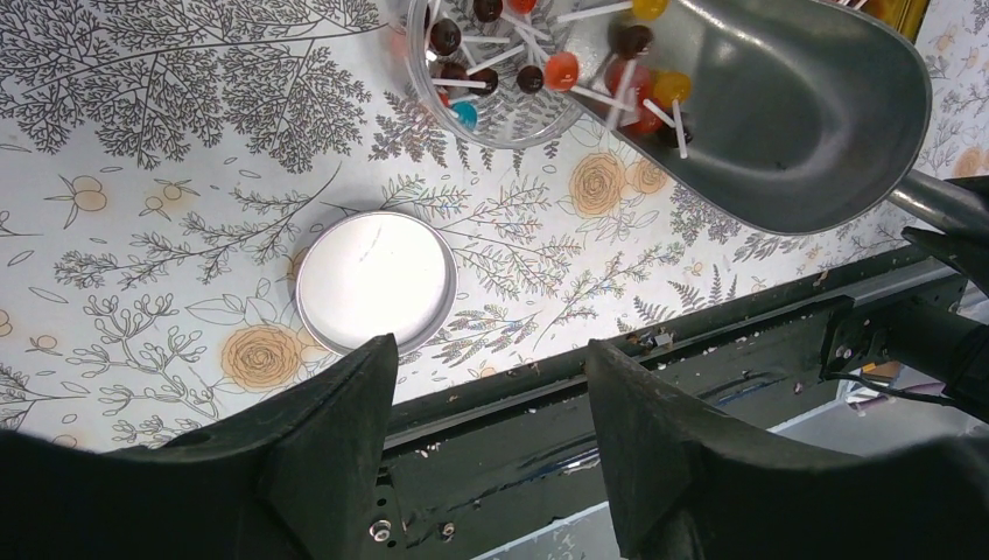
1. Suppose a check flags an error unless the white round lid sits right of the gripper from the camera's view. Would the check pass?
no
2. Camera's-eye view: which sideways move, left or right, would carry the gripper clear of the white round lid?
right
